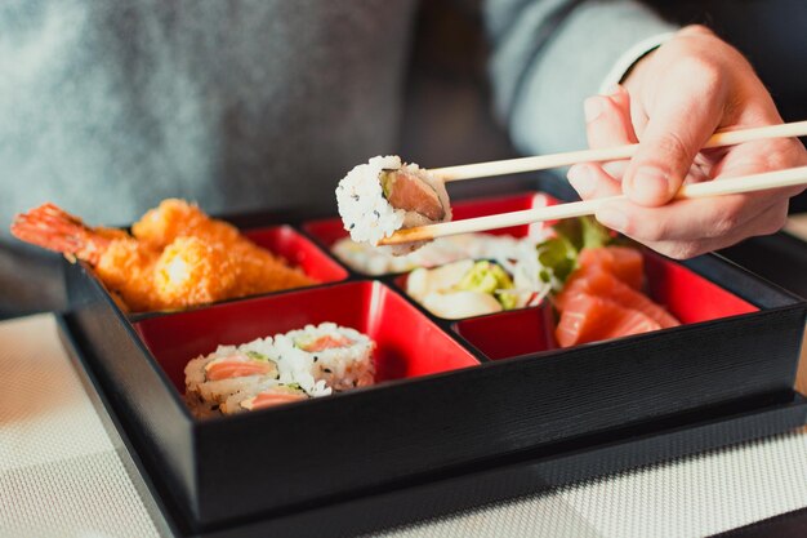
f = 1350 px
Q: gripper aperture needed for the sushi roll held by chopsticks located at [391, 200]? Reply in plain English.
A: roughly 3.4cm
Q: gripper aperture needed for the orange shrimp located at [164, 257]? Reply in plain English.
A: roughly 4.1cm
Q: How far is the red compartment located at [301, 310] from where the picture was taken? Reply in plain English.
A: It's roughly 51.4cm from the lens.
